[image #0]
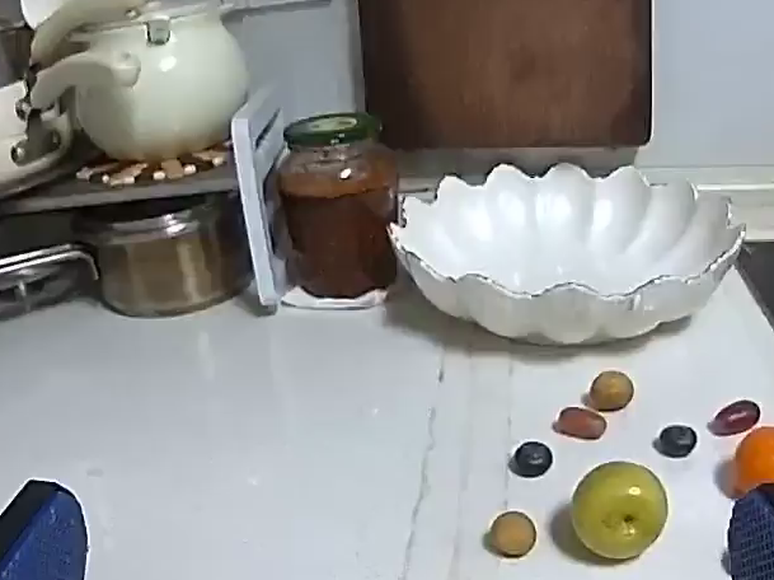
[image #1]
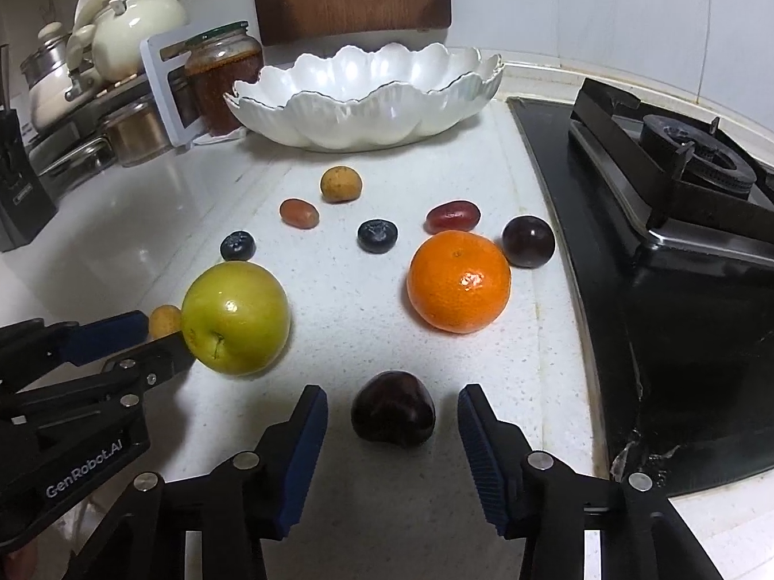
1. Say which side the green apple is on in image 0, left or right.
right
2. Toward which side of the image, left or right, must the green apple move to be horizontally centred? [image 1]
right
